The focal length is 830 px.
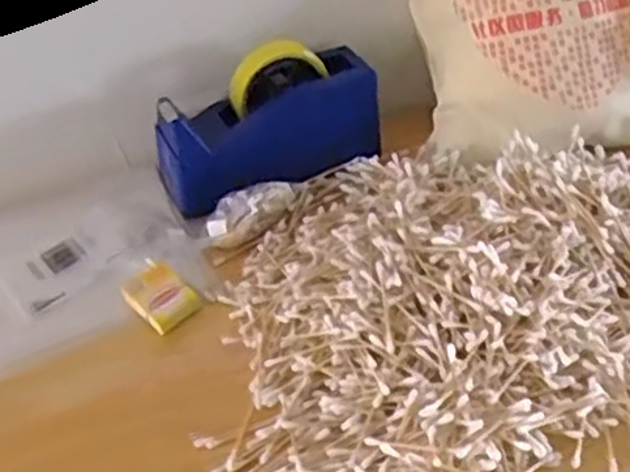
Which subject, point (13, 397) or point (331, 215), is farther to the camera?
point (331, 215)

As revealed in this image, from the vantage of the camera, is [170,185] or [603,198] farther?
[170,185]

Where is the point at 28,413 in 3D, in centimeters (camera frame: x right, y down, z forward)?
(-20.8, 12.9, 61.4)

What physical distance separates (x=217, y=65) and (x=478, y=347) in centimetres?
37.4

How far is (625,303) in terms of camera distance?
0.637m

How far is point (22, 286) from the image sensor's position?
701 millimetres

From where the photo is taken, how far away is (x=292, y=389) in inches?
23.78

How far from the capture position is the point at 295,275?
65.4cm

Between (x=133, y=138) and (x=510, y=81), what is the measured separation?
353 millimetres

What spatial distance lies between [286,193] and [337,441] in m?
0.248

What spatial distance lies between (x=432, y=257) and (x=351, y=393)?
12.4cm

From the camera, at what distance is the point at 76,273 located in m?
0.709

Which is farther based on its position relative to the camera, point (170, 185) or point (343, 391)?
point (170, 185)

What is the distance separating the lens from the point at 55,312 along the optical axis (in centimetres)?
68.0

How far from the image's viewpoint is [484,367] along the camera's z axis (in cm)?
58.3

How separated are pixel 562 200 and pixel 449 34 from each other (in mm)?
202

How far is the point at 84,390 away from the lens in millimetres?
630

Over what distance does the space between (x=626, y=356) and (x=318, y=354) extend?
22.8 centimetres

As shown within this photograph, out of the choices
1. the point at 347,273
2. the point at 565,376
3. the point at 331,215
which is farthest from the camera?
the point at 331,215

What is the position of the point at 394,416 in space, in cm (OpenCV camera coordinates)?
(5.4, 12.2, 56.0)

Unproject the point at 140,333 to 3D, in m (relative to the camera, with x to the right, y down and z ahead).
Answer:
(-0.138, 0.077, 0.663)

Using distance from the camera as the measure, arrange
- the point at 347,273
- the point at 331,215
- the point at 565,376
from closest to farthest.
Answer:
the point at 565,376 < the point at 347,273 < the point at 331,215

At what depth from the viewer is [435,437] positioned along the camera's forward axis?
54.0cm
